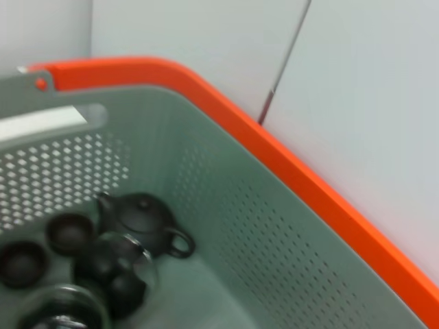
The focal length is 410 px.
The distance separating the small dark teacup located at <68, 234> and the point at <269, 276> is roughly twenty-one centimetres.
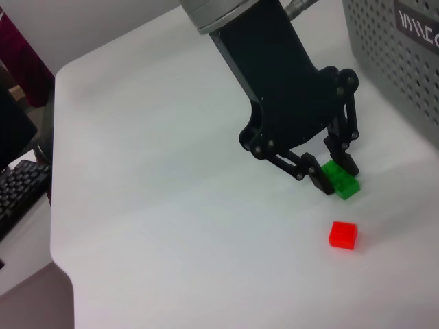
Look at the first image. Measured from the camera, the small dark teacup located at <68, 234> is forty-three centimetres away.
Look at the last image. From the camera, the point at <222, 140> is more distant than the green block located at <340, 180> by nine centimetres.
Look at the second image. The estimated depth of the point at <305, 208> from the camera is thirty-two centimetres.
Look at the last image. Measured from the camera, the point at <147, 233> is thirty-six centimetres away.
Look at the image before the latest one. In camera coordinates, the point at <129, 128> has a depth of forty-one centimetres.
